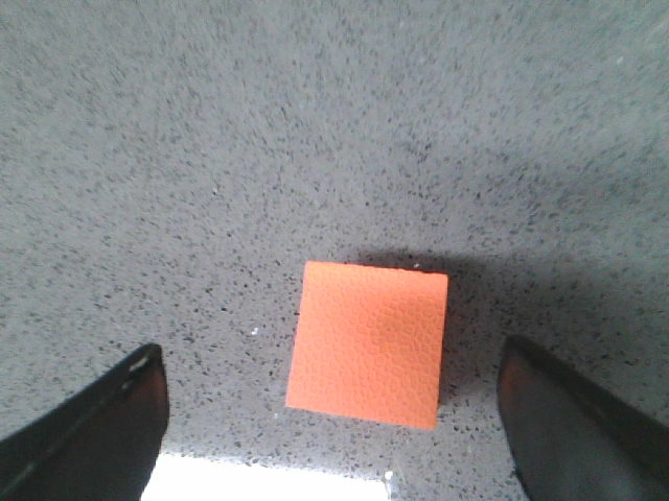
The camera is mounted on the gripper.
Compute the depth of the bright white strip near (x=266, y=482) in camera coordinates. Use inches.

10.2 inches.

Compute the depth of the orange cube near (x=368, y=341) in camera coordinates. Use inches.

8.2 inches.

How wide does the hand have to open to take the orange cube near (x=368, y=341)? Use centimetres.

5.9 centimetres.

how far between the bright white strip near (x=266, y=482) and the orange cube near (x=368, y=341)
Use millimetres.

107 millimetres.

